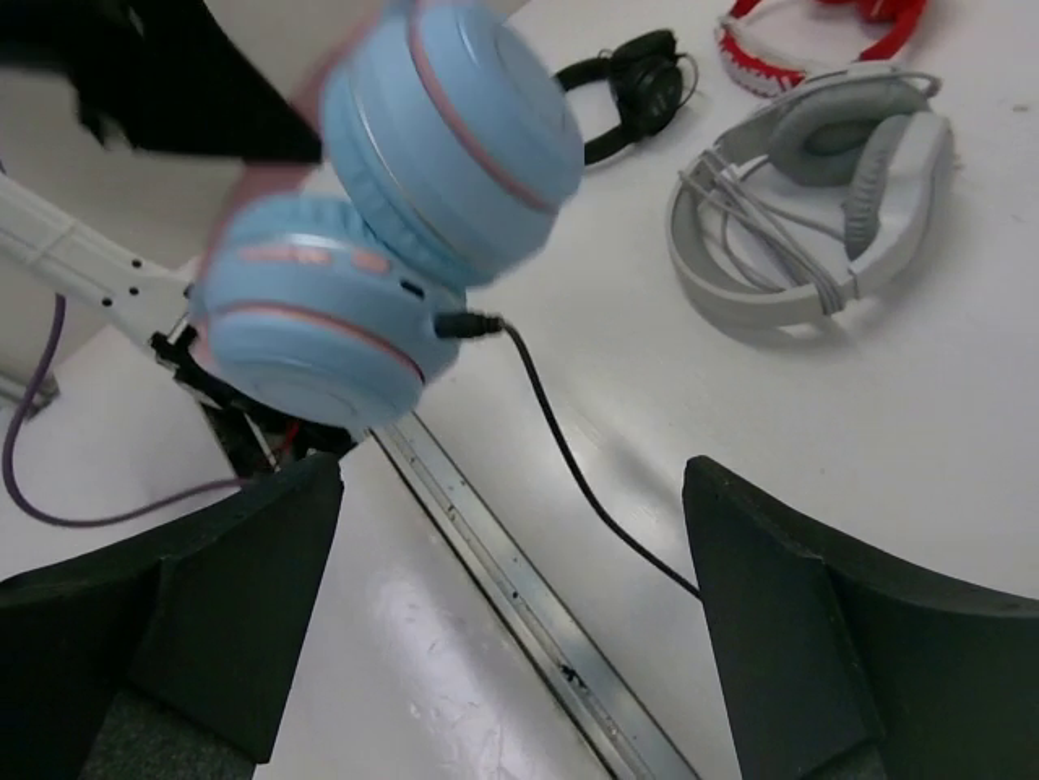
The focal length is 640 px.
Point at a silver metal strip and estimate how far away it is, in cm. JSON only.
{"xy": [619, 727], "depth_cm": 40.6}
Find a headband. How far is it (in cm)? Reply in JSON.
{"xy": [767, 72], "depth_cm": 59.6}
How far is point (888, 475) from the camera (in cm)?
42.3
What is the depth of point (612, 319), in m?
0.552
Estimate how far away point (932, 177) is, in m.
0.428
